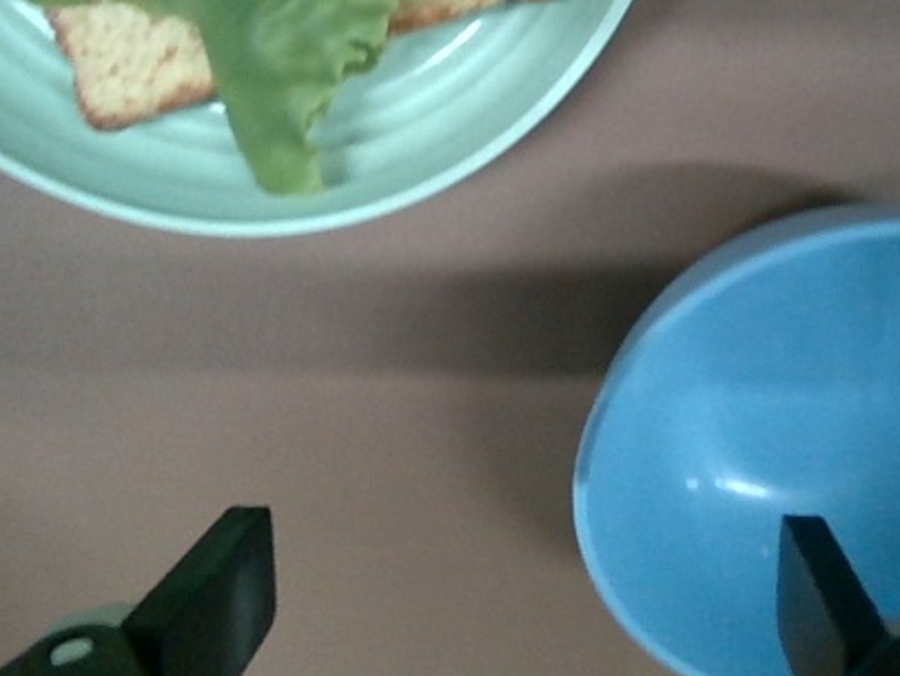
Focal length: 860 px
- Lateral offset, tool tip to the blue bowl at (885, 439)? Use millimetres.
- right 96 millimetres
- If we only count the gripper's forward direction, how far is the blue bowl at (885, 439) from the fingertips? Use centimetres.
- 7.7 centimetres
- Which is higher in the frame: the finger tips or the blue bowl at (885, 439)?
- the blue bowl at (885, 439)
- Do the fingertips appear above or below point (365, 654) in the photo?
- above
